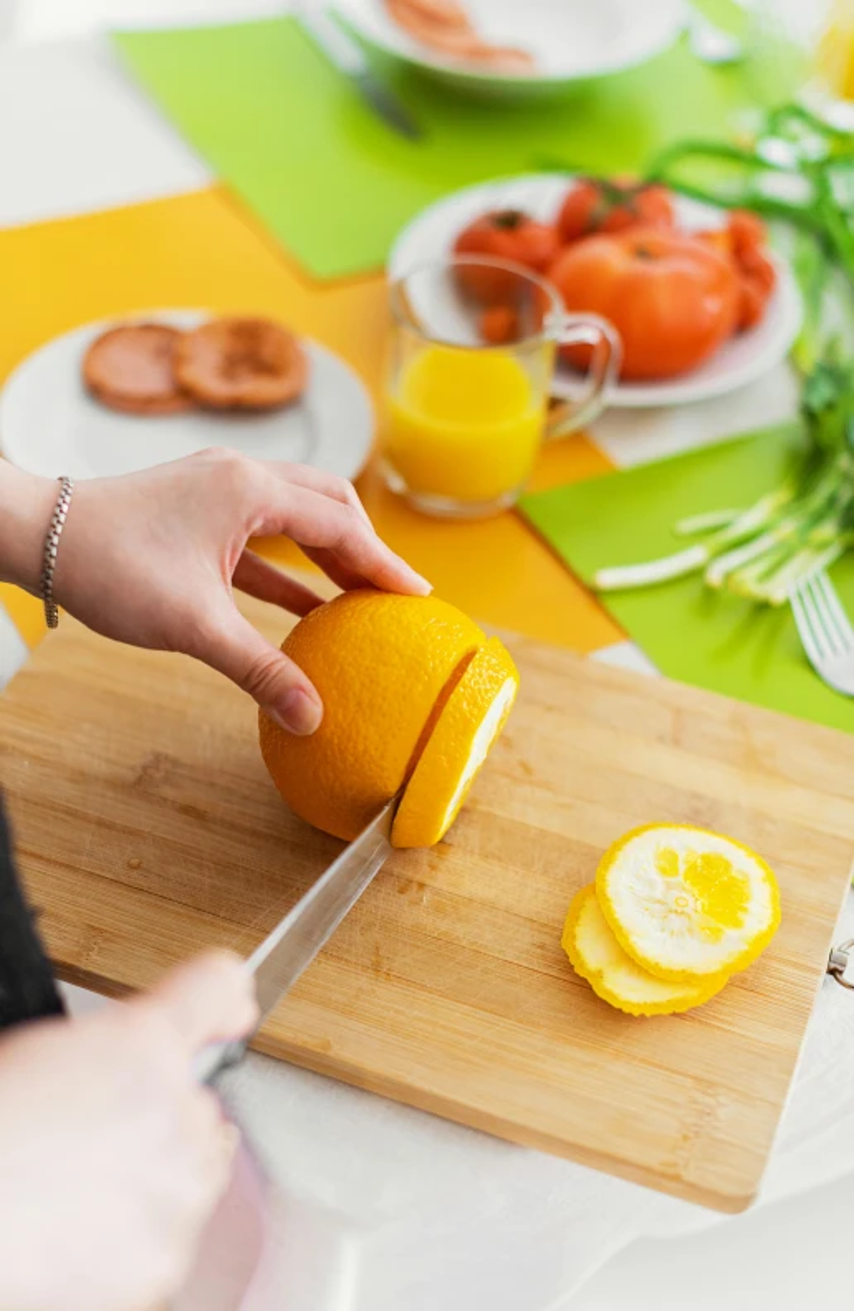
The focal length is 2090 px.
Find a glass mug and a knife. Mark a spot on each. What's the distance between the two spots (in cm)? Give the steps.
Glass mug: at (480, 383), depth: about 90.5 cm
Knife: at (307, 931), depth: about 71.7 cm
Difference in the image plane: about 22.2 cm
Depth difference = 90.5 - 71.7 = 18.8 cm
Total distance = sqrt(difference in the image plane^2 + depth difference^2) = sqrt(22.2^2 + 18.8^2) = 29.1 cm
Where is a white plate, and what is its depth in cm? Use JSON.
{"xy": [545, 207], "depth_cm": 106.8}
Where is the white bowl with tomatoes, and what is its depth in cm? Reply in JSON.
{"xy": [631, 277], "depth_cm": 96.0}
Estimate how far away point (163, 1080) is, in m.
0.60
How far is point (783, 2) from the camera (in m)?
1.23
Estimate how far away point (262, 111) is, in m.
1.15
